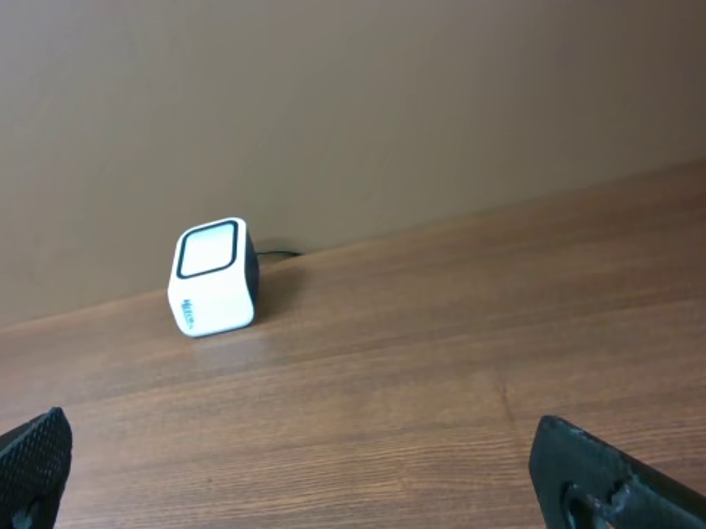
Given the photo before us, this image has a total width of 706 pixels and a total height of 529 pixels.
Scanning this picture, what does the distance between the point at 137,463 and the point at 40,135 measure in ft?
1.437

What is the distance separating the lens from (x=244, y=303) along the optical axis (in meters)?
0.498

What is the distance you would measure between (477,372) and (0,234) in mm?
647

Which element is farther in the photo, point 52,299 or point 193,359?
point 52,299

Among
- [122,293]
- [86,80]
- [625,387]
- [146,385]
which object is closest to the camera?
[625,387]

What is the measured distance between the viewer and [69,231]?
0.619 m

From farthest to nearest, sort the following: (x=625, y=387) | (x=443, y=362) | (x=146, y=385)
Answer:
1. (x=146, y=385)
2. (x=443, y=362)
3. (x=625, y=387)

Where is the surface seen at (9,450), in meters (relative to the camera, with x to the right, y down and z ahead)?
(-0.055, 0.030, 0.070)

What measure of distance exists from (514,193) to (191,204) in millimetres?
412

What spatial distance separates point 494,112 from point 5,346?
28.32 inches

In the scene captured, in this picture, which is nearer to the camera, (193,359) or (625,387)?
(625,387)

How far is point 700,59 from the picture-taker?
0.560 m

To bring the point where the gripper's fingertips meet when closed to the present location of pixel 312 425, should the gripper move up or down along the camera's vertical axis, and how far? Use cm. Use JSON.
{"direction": "down", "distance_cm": 8.7}

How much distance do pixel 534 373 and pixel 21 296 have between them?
0.696 meters

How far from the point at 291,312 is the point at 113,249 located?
0.300 metres

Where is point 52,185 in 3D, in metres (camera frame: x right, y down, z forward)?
(-0.398, -0.104, 0.589)

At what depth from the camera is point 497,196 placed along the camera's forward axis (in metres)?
0.621

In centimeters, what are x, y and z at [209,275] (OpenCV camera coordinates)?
(-15.4, 1.2, 49.8)

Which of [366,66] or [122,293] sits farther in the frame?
[122,293]

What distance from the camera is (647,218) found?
0.515 meters

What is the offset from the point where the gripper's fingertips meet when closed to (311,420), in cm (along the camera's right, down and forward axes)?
(-2.2, 8.6, 27.1)

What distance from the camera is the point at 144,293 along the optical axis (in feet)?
2.168

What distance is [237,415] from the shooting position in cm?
38.8

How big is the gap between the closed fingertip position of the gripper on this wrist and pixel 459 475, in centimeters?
23.5

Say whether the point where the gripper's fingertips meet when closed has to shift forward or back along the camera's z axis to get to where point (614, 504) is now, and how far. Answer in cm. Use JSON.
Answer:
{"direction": "back", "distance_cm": 1.9}

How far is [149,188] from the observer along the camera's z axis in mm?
598

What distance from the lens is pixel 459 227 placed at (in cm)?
60.3
